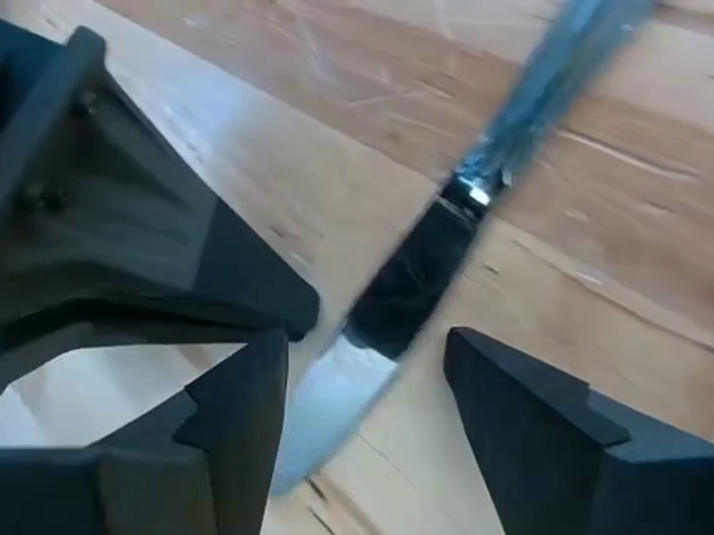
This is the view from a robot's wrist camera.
(1) From the camera, how far is point (457, 207) in m? Digits only.
Solution: 0.103
(2) Give the depth of point (377, 330) relative to the camera. Measure in m. Digits only.
Solution: 0.115
(3) Where along the depth axis is point (561, 240), counting from the camera in m? Digits only.
Solution: 0.094
(4) the depth at point (5, 283) in m? Digits only.
Solution: 0.086
(5) I'm checking: point (676, 144) further than 0.038 metres from the camera?
Solution: yes
(6) How much is the distance from point (676, 144) to point (475, 149) in m? Digits only.
Solution: 0.034
